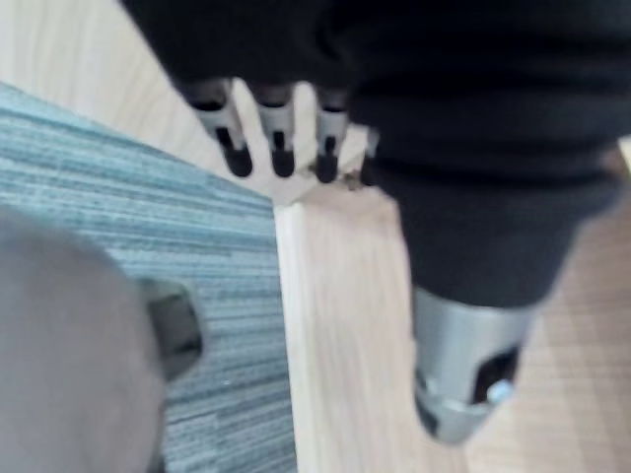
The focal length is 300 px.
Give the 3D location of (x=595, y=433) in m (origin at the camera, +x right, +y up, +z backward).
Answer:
(0.408, -0.285, -0.434)

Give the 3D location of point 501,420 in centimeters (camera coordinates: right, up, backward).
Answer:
(32.5, -32.4, -54.0)

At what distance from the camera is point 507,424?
531 millimetres

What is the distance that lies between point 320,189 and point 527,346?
0.453m

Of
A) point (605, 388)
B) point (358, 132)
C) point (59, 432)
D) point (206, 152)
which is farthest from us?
point (605, 388)

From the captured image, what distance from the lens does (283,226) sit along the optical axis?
52.3 cm

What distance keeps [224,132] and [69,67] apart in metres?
0.284

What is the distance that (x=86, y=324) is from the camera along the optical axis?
0.070m

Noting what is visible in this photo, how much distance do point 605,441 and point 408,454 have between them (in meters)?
0.286

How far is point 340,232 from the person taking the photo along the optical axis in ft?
1.776

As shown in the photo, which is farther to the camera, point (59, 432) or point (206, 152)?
point (206, 152)

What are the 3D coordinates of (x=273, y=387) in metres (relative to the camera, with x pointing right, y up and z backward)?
(-0.075, -0.221, -0.453)

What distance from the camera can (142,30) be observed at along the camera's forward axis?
65 mm

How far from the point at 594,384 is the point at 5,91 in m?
0.893

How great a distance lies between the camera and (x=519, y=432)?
1.695 feet

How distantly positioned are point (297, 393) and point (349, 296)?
172 mm

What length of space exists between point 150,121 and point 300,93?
0.184 metres

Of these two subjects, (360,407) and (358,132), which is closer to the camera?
(358,132)

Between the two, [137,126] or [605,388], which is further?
[605,388]

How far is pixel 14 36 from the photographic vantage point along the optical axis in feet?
0.831

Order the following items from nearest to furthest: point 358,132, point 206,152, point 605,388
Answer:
1. point 358,132
2. point 206,152
3. point 605,388

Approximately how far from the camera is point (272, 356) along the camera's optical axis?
466mm

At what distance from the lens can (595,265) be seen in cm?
45.2
